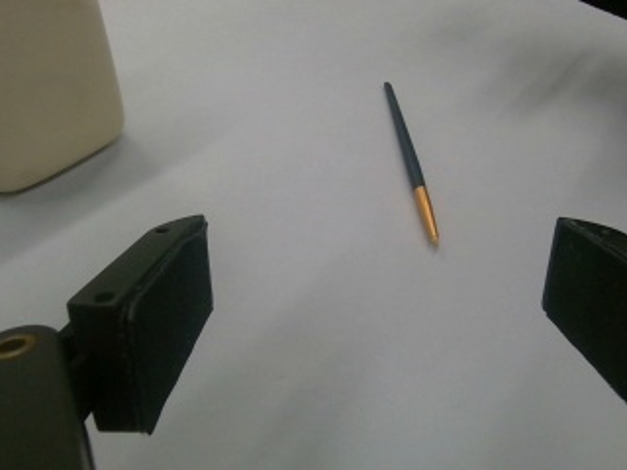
* **the cream cup near (12, 89)/the pen near (410, 161) farther from lens:** the pen
* **the spot at (300, 32)/the spot at (418, 247) farther from lens:** the spot at (300, 32)
* **the spot at (89, 67)/the spot at (463, 59) farther from lens:** the spot at (463, 59)
* **the spot at (590, 300)/the spot at (67, 265) farther from lens:** the spot at (67, 265)
